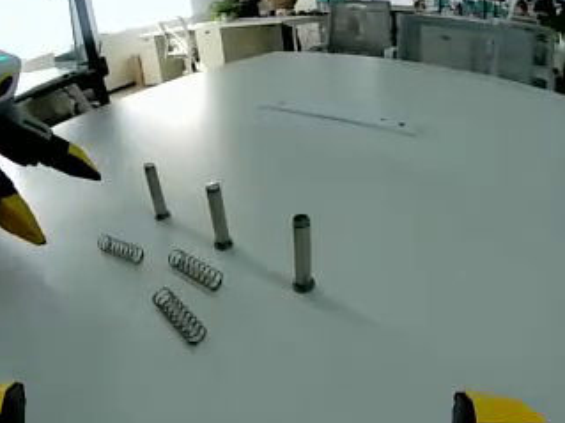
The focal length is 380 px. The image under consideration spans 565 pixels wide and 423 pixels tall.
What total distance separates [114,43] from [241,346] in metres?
4.997

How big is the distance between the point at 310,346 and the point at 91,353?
150mm

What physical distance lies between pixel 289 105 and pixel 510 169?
1.311ft

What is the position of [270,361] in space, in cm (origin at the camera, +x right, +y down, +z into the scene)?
(-0.6, 9.3, 22.1)

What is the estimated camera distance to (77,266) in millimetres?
307

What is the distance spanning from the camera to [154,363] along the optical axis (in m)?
0.218

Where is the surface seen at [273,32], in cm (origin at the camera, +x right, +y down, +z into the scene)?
(-4.9, -201.2, 391.0)

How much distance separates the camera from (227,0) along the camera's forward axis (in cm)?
397.9

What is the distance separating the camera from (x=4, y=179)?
0.793 feet

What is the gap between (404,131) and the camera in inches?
20.87

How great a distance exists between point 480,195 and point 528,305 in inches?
6.33

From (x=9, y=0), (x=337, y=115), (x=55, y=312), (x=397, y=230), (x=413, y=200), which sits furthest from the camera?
(x=9, y=0)

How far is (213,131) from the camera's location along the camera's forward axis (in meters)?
0.579

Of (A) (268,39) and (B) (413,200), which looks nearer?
(B) (413,200)

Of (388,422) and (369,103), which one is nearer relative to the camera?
(388,422)

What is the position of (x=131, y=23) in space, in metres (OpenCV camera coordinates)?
(-1.892, -2.487, 4.198)

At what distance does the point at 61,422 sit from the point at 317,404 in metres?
0.156

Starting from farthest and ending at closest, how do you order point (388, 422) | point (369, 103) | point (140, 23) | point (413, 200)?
1. point (140, 23)
2. point (369, 103)
3. point (413, 200)
4. point (388, 422)

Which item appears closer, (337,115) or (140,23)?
(337,115)

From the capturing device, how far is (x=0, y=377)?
7.66 inches

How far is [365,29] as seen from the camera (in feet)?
7.560

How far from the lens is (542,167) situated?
1.384 feet

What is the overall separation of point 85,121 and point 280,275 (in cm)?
66.4
